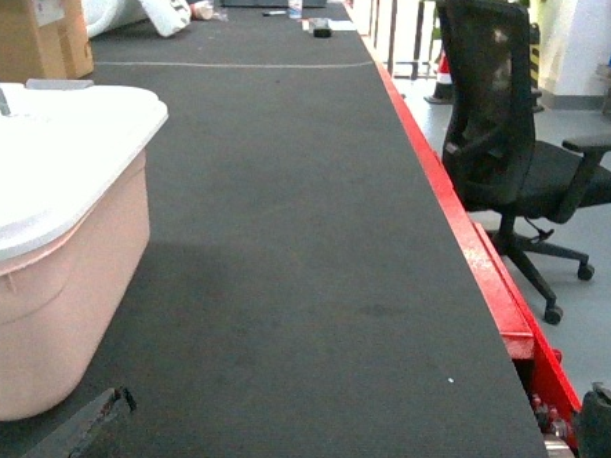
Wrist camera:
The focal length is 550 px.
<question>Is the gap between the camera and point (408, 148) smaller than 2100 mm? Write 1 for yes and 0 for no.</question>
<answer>1</answer>
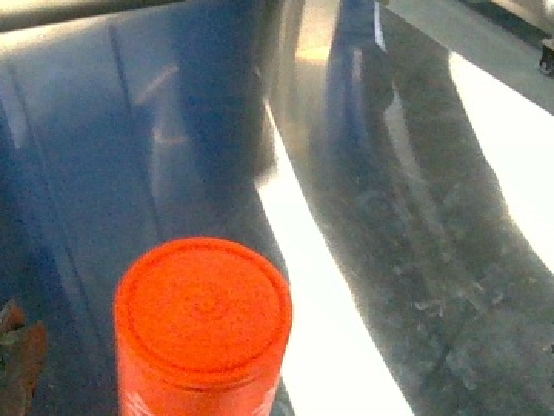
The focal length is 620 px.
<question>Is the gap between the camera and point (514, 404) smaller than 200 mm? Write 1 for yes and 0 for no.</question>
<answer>0</answer>
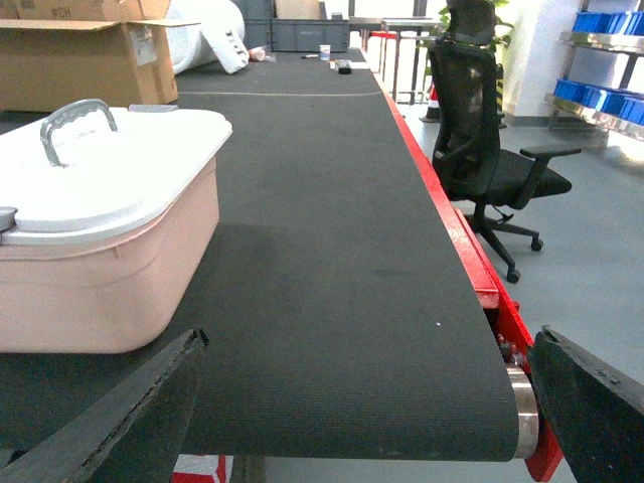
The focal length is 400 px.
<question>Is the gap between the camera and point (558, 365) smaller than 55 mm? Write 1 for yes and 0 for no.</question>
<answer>0</answer>
